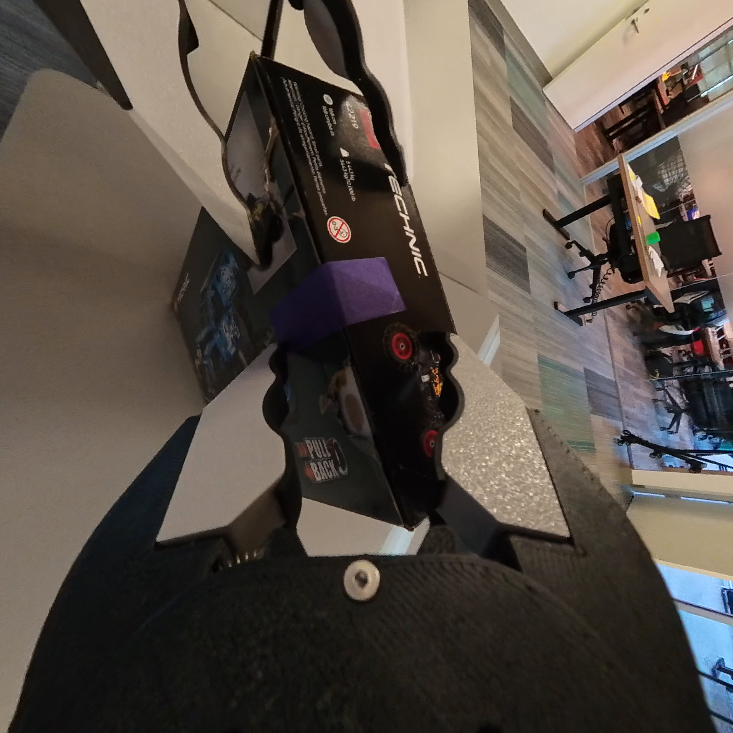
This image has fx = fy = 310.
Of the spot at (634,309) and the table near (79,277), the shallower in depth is the table near (79,277).
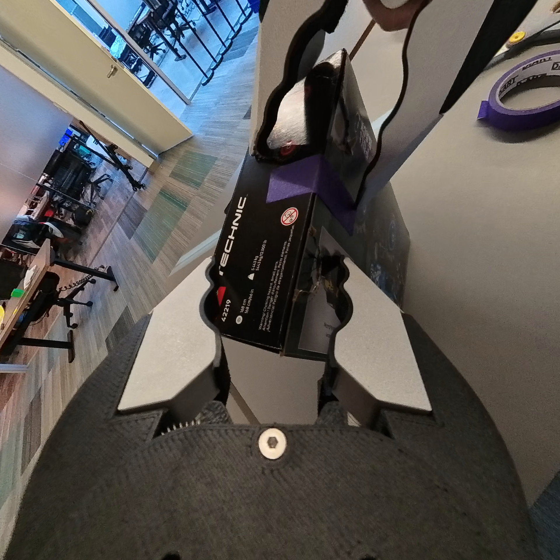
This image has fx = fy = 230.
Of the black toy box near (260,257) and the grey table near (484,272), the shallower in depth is the black toy box.
